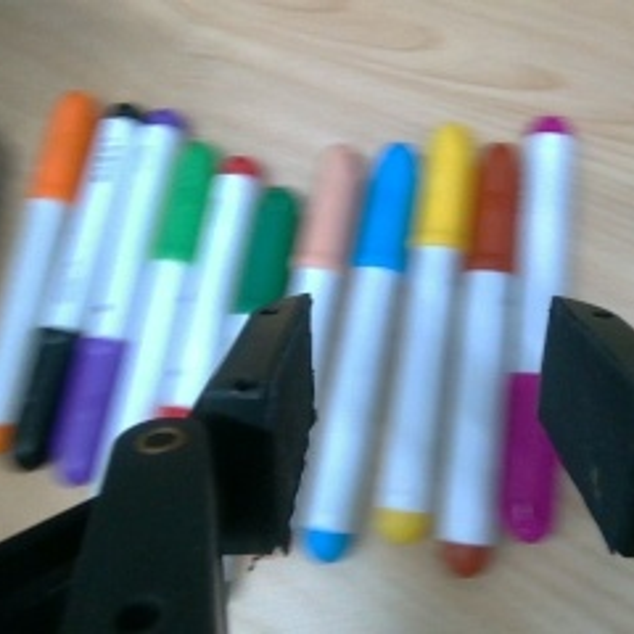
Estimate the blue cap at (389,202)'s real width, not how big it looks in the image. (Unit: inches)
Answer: 0.6in, roughly.
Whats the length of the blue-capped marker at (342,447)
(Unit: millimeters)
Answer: My estimate is 135mm.
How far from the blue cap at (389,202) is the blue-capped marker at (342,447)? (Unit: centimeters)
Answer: Just about 8.0cm.
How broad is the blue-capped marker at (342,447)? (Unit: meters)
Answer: My estimate is 0.015m.
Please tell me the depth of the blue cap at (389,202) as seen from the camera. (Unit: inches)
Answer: 7.5in from the camera.
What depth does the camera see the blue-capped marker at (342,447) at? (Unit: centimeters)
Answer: It's 17.2cm away.
